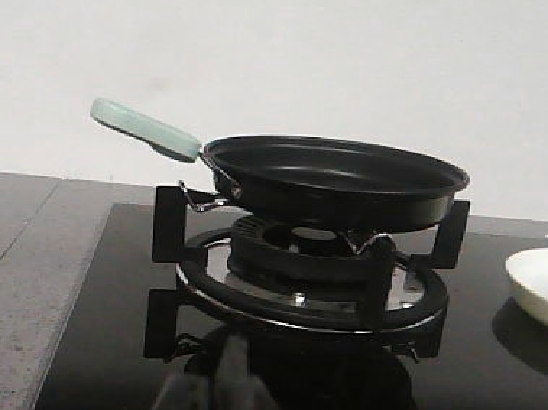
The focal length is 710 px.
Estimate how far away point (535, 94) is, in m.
0.719
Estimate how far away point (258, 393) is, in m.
0.110
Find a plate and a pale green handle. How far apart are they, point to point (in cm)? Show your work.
Plate: at (540, 273), depth ≈ 50.9 cm
Pale green handle: at (172, 143), depth ≈ 38.1 cm
Difference in the image plane ≈ 26.3 cm
Depth difference = 50.9 − 38.1 = 12.8 cm
Total distance = √(difference in the image plane² + depth difference²) = √(26.3² + 12.8²) = 29.2 cm
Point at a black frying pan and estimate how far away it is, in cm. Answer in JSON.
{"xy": [333, 191], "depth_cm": 37.0}
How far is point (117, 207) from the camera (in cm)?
62.4
